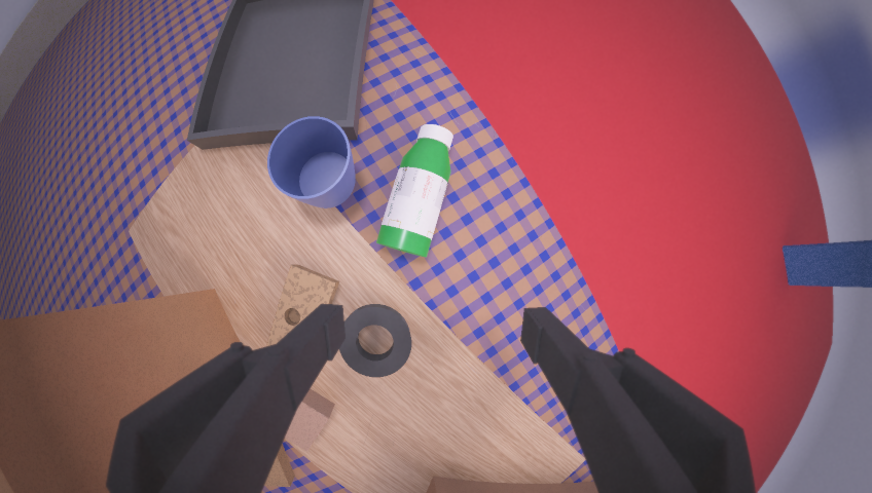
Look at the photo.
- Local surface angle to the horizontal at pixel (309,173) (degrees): 0
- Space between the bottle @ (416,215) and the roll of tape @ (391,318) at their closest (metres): 0.050
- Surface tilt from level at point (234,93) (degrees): 0
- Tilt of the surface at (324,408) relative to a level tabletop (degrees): 89
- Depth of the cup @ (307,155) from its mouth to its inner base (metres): 0.063
